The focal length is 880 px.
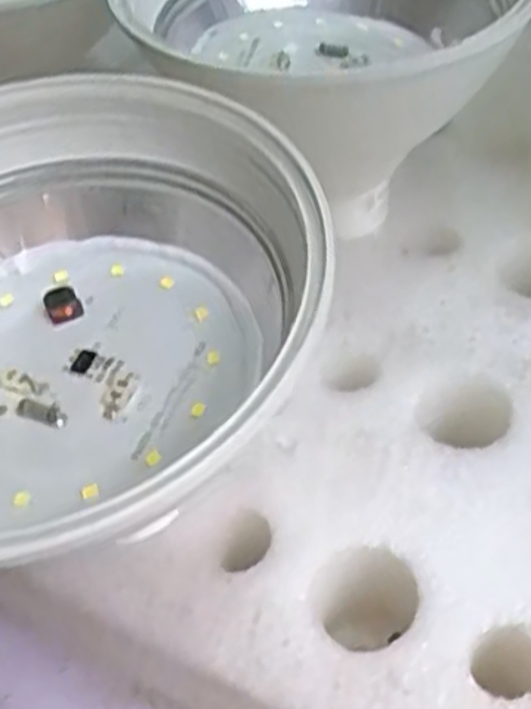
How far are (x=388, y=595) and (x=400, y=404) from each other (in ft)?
0.186

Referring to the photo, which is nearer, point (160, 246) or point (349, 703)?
point (349, 703)

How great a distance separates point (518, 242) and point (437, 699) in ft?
0.489

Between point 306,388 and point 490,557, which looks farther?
point 306,388

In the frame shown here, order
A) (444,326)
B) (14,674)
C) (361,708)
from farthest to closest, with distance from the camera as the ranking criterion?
(14,674)
(444,326)
(361,708)

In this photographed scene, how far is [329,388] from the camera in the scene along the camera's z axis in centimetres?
25.0

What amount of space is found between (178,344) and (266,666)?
0.074m

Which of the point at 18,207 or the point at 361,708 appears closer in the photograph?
the point at 361,708

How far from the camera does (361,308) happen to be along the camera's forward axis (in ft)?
0.866

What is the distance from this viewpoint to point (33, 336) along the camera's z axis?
20.1 cm

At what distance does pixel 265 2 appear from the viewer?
0.906ft

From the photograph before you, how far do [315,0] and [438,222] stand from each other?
0.263ft

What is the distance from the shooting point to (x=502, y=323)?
0.834 feet

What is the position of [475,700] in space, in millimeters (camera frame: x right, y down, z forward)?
(45, 74, 186)

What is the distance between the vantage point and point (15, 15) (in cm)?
25.1

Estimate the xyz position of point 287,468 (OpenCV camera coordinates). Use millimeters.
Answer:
(6, 30, 232)

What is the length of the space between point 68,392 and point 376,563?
0.269ft

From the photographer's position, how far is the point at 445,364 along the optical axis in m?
0.248

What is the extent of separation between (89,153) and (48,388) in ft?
0.183

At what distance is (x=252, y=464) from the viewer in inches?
9.13

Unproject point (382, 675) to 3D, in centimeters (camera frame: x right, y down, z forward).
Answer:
(2.6, 7.0, 19.2)

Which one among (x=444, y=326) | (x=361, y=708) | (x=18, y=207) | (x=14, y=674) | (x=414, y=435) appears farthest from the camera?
(x=14, y=674)

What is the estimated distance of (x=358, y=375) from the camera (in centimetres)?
25.0
